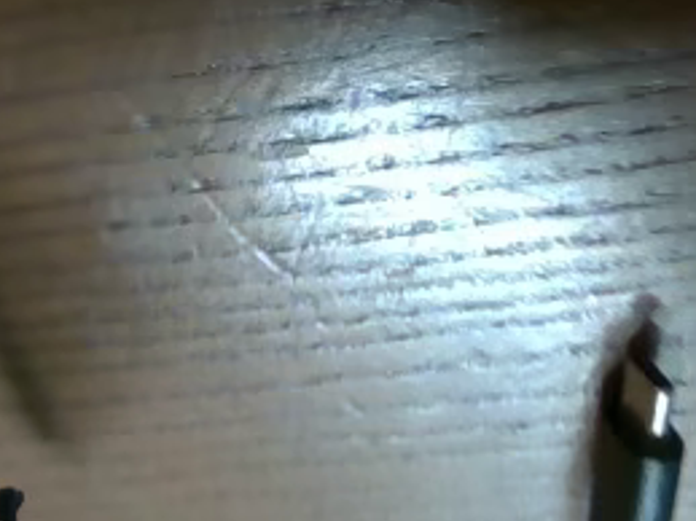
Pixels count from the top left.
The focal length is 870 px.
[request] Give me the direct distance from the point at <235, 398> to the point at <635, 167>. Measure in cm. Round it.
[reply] 5 cm
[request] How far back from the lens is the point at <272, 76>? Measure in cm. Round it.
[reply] 8 cm
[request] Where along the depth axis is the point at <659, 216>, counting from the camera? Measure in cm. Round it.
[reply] 8 cm
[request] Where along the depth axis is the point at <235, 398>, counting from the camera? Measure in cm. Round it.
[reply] 10 cm
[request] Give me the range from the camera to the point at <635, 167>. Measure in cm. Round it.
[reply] 8 cm
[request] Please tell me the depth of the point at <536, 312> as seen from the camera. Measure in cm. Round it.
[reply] 9 cm
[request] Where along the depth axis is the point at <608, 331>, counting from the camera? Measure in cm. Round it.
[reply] 9 cm
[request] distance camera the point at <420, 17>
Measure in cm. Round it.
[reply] 7 cm
